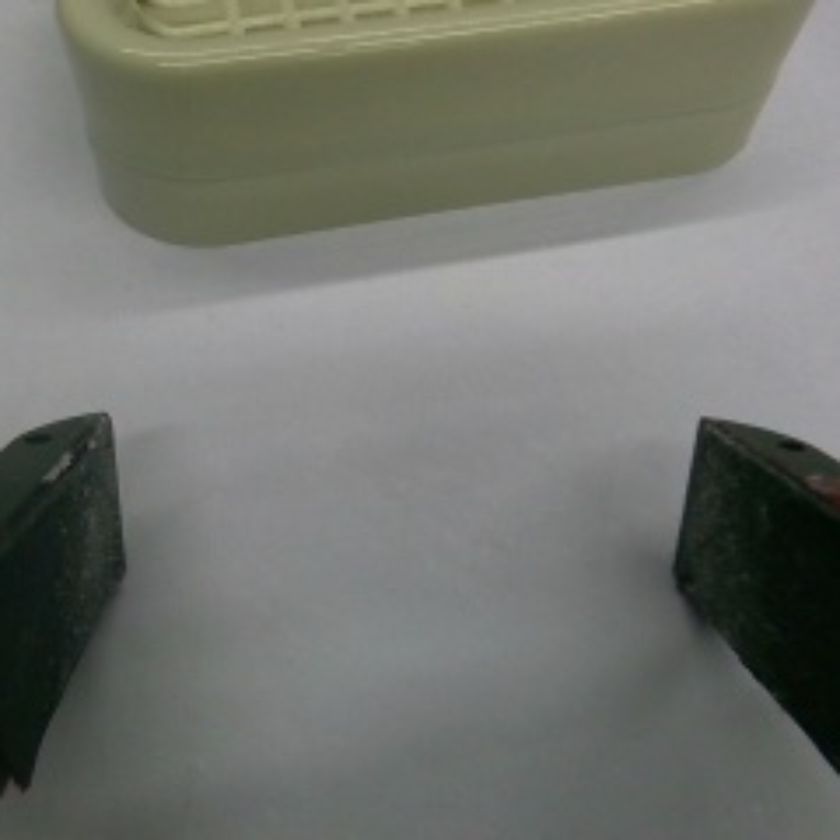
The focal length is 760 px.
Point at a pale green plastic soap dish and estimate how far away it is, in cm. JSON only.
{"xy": [295, 113], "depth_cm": 11.0}
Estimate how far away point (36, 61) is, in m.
0.151
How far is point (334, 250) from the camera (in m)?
0.127
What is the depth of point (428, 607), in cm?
9.9
